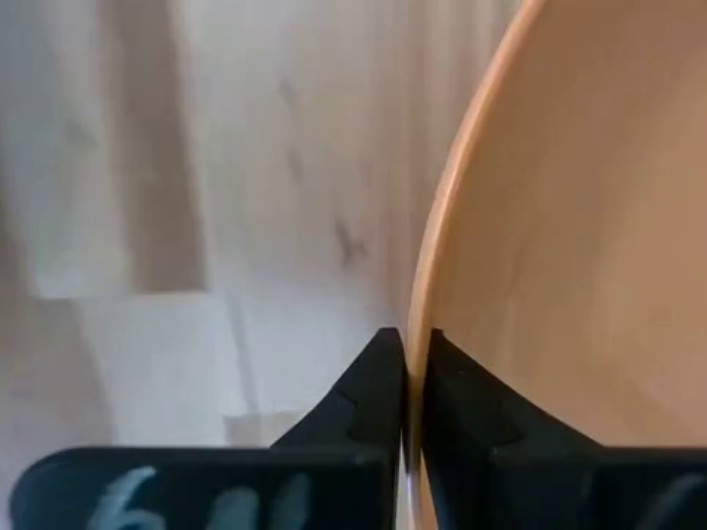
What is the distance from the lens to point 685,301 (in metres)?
0.138

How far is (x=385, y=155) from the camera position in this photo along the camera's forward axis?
0.419 feet

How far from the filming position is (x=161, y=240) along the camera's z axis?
0.128 m

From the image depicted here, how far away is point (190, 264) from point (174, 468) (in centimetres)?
10.1

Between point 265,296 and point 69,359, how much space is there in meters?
0.057

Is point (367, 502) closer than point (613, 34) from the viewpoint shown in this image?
Yes

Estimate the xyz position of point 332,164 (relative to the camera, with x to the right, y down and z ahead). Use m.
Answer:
(-0.006, -0.027, 0.127)

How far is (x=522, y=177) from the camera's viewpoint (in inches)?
4.43

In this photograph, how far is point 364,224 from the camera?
132 millimetres

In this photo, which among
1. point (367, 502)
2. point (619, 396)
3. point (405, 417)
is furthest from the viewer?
point (619, 396)

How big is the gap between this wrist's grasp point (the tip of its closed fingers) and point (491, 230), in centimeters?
3.5

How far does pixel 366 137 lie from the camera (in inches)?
4.95

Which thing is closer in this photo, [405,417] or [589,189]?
[405,417]

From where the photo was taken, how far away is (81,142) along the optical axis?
11.9 cm

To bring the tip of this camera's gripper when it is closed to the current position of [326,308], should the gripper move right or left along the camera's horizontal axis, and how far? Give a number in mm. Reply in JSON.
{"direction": "left", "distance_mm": 21}

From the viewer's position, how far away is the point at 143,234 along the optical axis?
0.127 meters

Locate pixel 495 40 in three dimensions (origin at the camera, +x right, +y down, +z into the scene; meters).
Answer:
(0.037, -0.058, 0.123)

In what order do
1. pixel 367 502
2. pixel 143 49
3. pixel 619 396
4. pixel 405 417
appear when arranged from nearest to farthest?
pixel 367 502 → pixel 405 417 → pixel 143 49 → pixel 619 396

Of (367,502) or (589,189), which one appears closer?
(367,502)

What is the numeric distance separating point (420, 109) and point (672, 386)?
11.3 centimetres

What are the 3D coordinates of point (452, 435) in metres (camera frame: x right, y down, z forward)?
(0.015, 0.025, 0.071)

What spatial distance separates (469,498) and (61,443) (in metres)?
0.128

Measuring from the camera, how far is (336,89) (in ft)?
0.400

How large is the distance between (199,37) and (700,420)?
7.11 inches

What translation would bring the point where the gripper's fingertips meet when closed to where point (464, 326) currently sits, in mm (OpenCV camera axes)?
(14, -5, 7)

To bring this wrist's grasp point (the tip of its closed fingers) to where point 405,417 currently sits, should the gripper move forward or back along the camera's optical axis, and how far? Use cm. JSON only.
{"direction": "back", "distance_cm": 2.0}

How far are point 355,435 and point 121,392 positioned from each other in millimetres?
103
